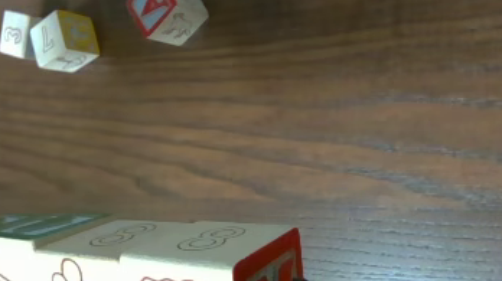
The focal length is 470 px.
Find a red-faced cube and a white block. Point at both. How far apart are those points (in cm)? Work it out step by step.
Red-faced cube: pixel (168, 10), depth ≈ 26.3 cm
White block: pixel (65, 42), depth ≈ 30.6 cm
Gap in the image plane ≈ 7.8 cm
Depth gap = 30.6 − 26.3 = 4.3 cm
Total distance = √(gap in the image plane² + depth gap²) = √(7.8² + 4.3²) = 8.9 cm
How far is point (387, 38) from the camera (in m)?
0.23
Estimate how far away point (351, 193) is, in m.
0.25
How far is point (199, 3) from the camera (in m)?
0.28
